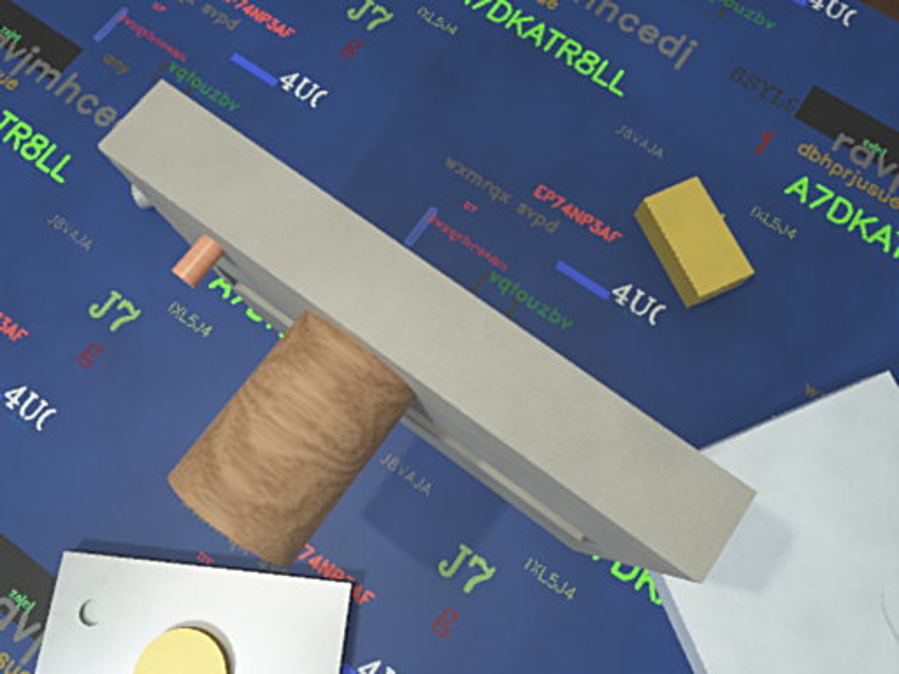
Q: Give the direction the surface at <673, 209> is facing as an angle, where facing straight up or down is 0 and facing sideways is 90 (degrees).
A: 0 degrees
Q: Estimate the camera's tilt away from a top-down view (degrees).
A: 15 degrees
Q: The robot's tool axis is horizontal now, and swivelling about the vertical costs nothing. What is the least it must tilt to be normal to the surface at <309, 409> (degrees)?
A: 81 degrees
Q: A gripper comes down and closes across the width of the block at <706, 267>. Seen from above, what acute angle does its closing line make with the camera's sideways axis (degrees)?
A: 25 degrees
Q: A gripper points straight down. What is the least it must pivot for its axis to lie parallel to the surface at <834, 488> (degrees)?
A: 90 degrees
